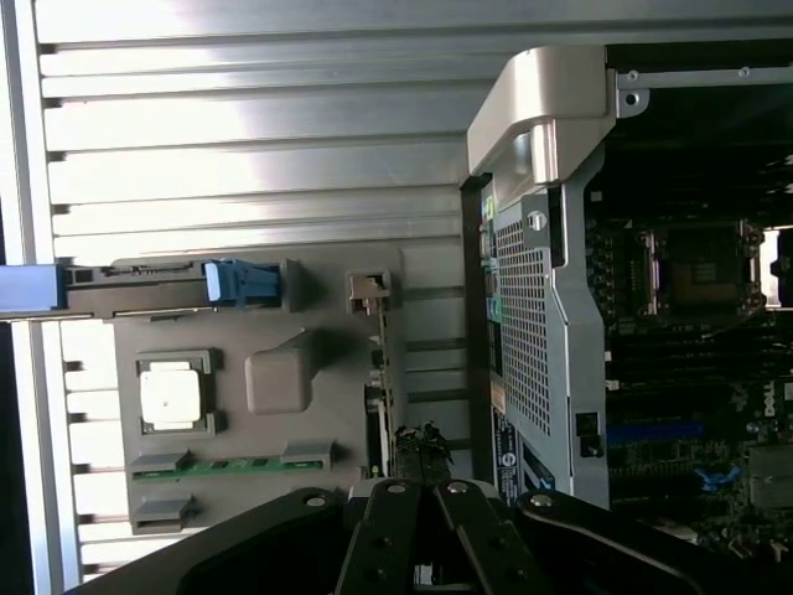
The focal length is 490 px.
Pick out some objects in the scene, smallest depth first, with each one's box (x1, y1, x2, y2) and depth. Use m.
green memory module: [133, 456, 323, 481], 0.351 m
computer motherboard: [586, 145, 793, 560], 0.361 m

